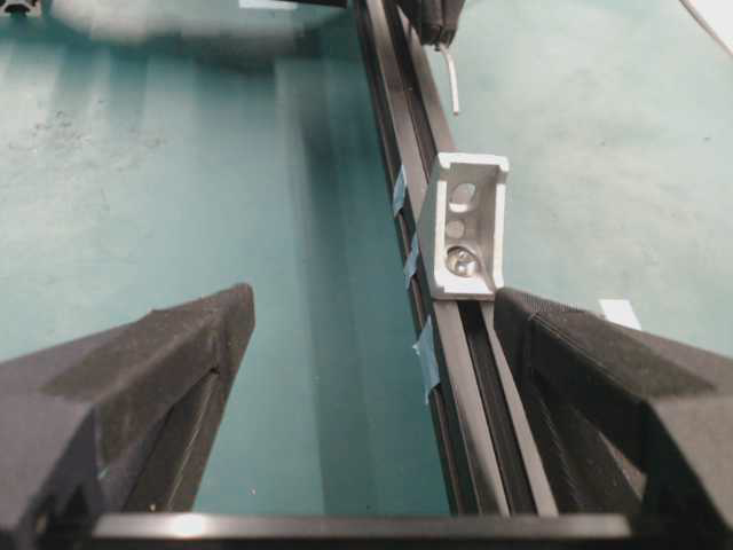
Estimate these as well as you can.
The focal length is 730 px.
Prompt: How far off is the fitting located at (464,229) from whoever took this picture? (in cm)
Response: ~20 cm

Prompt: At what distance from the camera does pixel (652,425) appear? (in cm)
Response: ~10 cm

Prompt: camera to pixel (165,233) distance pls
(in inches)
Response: ~10 in

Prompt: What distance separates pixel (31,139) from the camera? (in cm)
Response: ~27 cm

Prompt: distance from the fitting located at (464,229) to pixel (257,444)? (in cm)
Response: ~8 cm

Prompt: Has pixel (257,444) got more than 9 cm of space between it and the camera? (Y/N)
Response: Y

